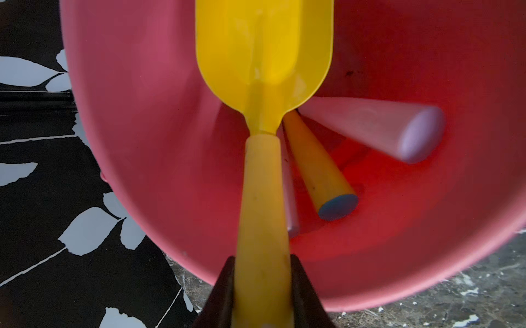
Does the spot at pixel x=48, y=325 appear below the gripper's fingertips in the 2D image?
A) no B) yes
B) yes

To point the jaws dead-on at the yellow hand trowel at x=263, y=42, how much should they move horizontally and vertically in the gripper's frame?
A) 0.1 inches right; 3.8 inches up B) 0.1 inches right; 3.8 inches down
A) 0.1 inches right; 3.8 inches up

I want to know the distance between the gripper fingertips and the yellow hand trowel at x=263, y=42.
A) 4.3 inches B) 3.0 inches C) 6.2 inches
A) 4.3 inches

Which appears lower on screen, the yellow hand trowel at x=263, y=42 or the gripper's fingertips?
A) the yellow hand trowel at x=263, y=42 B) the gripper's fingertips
B) the gripper's fingertips

